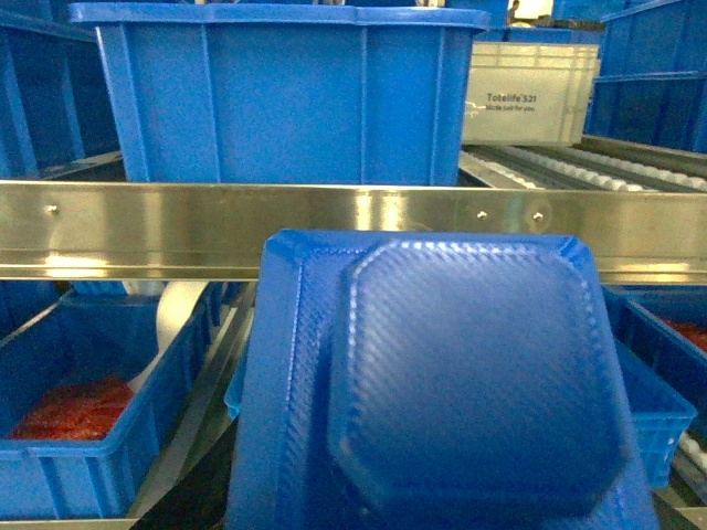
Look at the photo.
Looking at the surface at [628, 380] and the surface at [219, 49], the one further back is the surface at [628, 380].
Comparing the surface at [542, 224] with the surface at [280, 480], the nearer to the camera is the surface at [280, 480].
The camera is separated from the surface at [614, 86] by 46.2 inches.
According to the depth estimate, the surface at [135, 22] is 14.1 inches from the camera.
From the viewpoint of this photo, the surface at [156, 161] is 15.9 inches away.
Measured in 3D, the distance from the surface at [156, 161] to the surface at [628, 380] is 36.6 inches.
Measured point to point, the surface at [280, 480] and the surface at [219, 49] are 15.4 inches apart.
